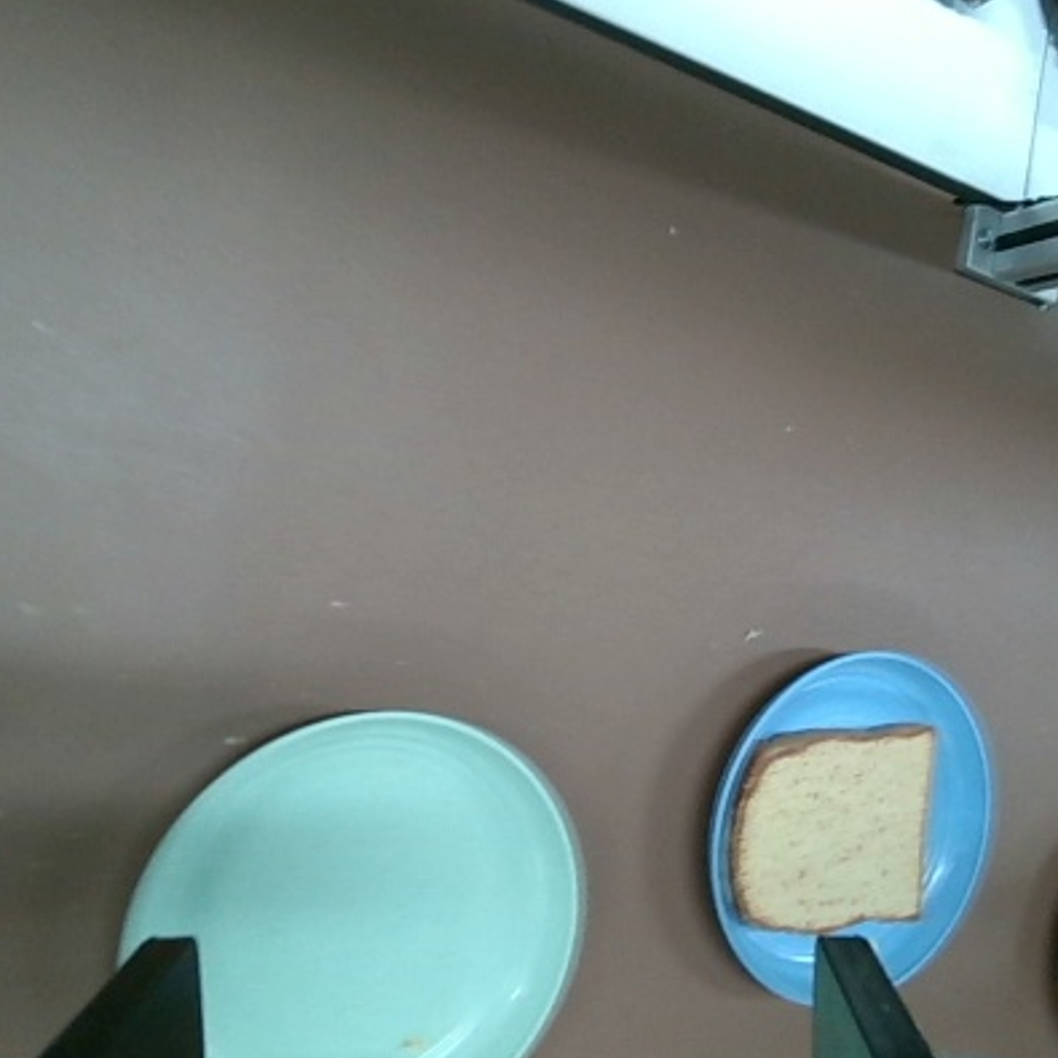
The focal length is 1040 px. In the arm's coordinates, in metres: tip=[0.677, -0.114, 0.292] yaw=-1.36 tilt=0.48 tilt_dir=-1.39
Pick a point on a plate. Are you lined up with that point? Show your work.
Plate: at (373, 882)
Where the gripper would land: (214, 650)
Gap right in the image: about 0.062 m
Gap up in the image: about -0.110 m
Image right, in the arm's axes = (cos(yaw), sin(yaw)) = (cos(-1.36), sin(-1.36)) = (0.209, -0.978)
Image up, in the arm's axes = (-sin(yaw), cos(yaw)) = (0.978, 0.209)
Move = gap right * image right + gap up * image up = 0.062 * (0.209, -0.978) + (-0.110) * (0.978, 0.209) = (-0.095, -0.084) m
Target = tip + move = (0.677, -0.114) + (-0.095, -0.084) = (0.582, -0.198) m
Length of the move = sqrt((-0.095)^2 + (-0.084)^2) = 0.127 m
Lined up (within 0.02 m)? 0.127 >= 0.02, so no
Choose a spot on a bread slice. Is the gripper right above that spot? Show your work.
Bread slice: at (831, 815)
Where the gripper would land: (214, 650)
Gap right in the image: about 0.317 m
Gap up in the image: about -0.120 m
Image right, in the arm's axes = (cos(yaw), sin(yaw)) = (cos(-1.36), sin(-1.36)) = (0.209, -0.978)
Image up, in the arm's axes = (-sin(yaw), cos(yaw)) = (0.978, 0.209)
Move = gap right * image right + gap up * image up = 0.317 * (0.209, -0.978) + (-0.120) * (0.978, 0.209) = (-0.051, -0.335) m
Target = tip + move = (0.677, -0.114) + (-0.051, -0.335) = (0.626, -0.449) m
Length of the move = sqrt((-0.051)^2 + (-0.335)^2) = 0.339 m
Lined up (within 0.02 m)? 0.339 >= 0.02, so no
